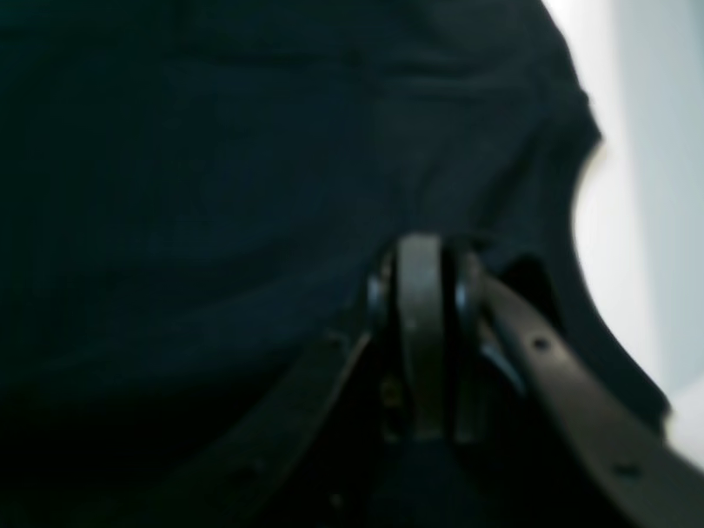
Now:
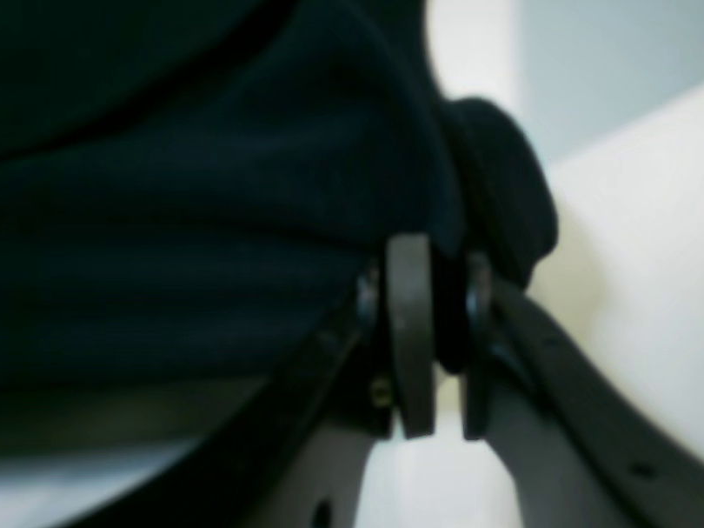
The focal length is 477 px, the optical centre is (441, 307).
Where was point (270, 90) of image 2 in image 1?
hidden
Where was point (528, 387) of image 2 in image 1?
on the gripper
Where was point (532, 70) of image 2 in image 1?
[668, 315]
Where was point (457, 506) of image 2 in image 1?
out of view
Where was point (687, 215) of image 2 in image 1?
out of view
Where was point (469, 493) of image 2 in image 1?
out of view
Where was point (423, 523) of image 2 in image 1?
out of view
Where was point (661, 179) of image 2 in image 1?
out of view
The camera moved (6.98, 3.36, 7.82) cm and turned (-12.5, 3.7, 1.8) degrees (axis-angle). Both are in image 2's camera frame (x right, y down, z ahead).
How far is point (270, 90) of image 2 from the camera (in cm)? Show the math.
In image 1: hidden, so can't triangulate
Depth ≈ 14.3 cm
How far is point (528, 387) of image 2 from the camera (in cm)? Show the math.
In image 1: it moves with the camera, so can't triangulate
Depth ≈ 7.3 cm
